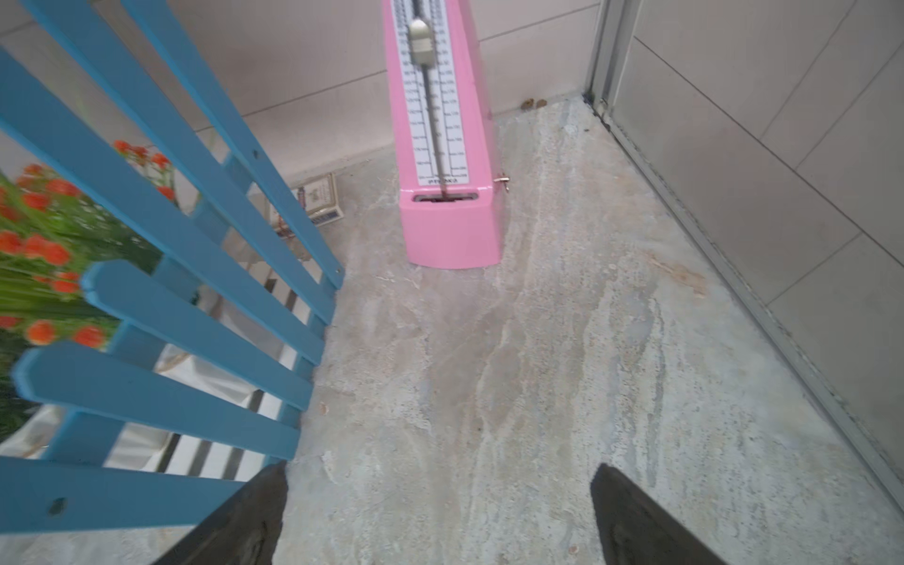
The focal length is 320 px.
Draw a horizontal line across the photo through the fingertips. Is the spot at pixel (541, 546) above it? no
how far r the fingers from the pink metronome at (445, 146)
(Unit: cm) ~20.4 cm
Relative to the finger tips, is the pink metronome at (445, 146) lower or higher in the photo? higher
